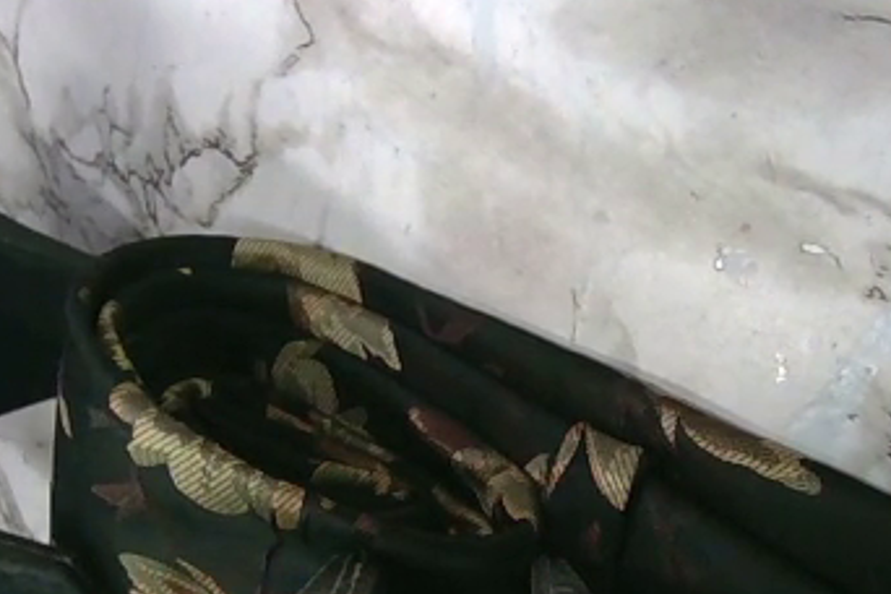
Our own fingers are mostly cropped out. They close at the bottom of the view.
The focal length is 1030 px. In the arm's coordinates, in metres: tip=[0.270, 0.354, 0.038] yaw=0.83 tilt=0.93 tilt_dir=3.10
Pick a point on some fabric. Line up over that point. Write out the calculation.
Fabric: pixel (274, 407)
Going straight down, the gripper lands at: (455, 581)
Gap right in the picture ≈ -0.042 m
Gap up in the picture ≈ 0.021 m
Picture right, in the arm's axes = (cos(yaw), sin(yaw)) = (cos(0.83), sin(0.83)) = (0.675, 0.738)
Picture up, in the arm's axes = (-sin(yaw), cos(yaw)) = (-0.738, 0.675)
Move = gap right · picture right + gap up · picture up = -0.042 · (0.675, 0.738) + 0.021 · (-0.738, 0.675) = (-0.044, -0.017) m
Goal = tip + move = (0.270, 0.354) + (-0.044, -0.017) = (0.226, 0.337) m
Length of the move = √((-0.044)² + (-0.017)²) = 0.047 m
Already lined up (within 0.02 m)? 0.047 ≥ 0.02, so no
